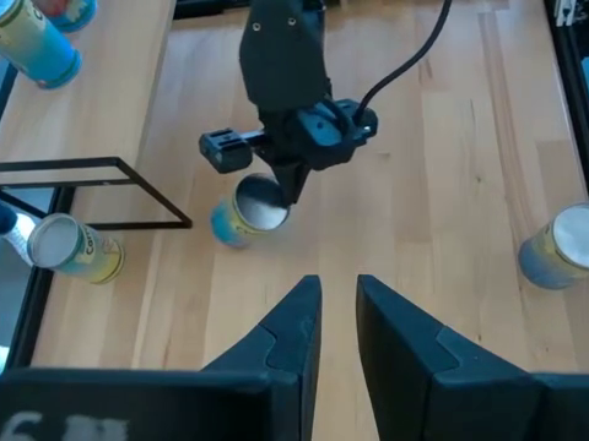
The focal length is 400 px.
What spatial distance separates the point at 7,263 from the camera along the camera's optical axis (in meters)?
1.552

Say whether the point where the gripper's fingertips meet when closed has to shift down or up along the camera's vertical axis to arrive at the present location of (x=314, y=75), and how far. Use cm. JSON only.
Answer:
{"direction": "up", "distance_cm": 12.3}

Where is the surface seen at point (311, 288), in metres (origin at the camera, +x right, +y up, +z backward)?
(0.004, -0.017, -0.097)

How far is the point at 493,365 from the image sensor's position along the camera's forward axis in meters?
0.060

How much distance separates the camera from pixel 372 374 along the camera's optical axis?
8.8 centimetres

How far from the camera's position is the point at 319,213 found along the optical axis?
0.531 meters

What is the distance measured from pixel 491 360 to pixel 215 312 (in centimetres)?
47.4

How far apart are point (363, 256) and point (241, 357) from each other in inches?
17.67

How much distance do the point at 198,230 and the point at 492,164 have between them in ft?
1.326

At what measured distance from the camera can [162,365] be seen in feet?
1.621

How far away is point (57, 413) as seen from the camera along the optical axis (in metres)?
0.037

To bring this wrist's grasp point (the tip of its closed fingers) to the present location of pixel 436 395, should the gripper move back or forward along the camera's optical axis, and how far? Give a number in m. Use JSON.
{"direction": "back", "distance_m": 0.053}

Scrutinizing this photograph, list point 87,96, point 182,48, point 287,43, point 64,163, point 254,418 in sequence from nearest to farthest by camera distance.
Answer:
point 254,418, point 287,43, point 64,163, point 87,96, point 182,48

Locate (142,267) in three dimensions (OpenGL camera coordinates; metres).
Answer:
(-0.209, -0.065, -0.547)

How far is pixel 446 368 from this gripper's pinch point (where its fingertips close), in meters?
0.052

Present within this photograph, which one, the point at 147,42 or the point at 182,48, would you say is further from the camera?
the point at 182,48

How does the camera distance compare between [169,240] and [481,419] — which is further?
[169,240]

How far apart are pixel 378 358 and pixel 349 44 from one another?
62.6cm

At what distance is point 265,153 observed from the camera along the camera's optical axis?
15.38 inches

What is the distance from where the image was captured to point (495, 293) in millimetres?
458

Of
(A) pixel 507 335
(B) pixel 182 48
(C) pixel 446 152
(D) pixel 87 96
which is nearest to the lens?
(A) pixel 507 335

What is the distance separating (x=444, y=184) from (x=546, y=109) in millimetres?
178

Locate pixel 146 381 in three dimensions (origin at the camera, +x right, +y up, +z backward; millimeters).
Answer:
(-13, -14, -35)

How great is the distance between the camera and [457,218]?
497mm

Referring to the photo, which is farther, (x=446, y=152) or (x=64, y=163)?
(x=446, y=152)

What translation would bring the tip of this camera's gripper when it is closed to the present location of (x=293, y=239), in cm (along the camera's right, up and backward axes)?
(-1.2, -0.5, -41.5)

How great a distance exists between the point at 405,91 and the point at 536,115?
0.178m
